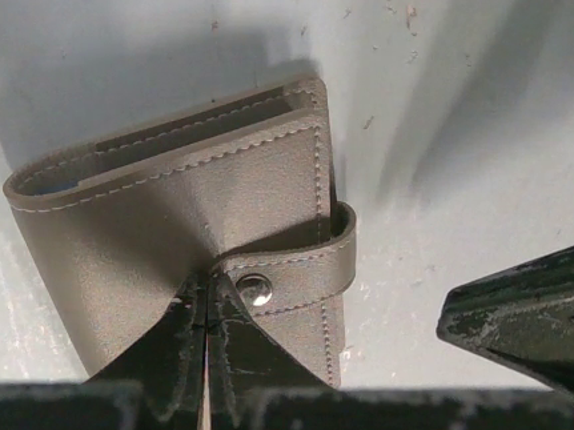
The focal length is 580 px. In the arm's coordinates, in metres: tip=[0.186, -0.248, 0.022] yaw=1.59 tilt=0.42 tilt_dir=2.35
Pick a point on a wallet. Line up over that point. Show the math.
Wallet: at (176, 199)
Going straight down, the gripper lands at: (191, 255)
Error right in the image ~ -0.006 m
Error up in the image ~ 0.029 m
Image right, in the arm's axes = (cos(yaw), sin(yaw)) = (cos(1.59), sin(1.59)) = (-0.019, 1.000)
Image up, in the arm's axes = (-sin(yaw), cos(yaw)) = (-1.000, -0.019)
Move = error right * image right + error up * image up = -0.006 * (-0.019, 1.000) + 0.029 * (-1.000, -0.019) = (-0.029, -0.007) m
Goal = tip + move = (0.186, -0.248) + (-0.029, -0.007) = (0.157, -0.255) m
Distance to move = sqrt((-0.029)**2 + (-0.007)**2) = 0.030 m
Lined up before moving (within 0.02 m)? 0.030 >= 0.02, so no
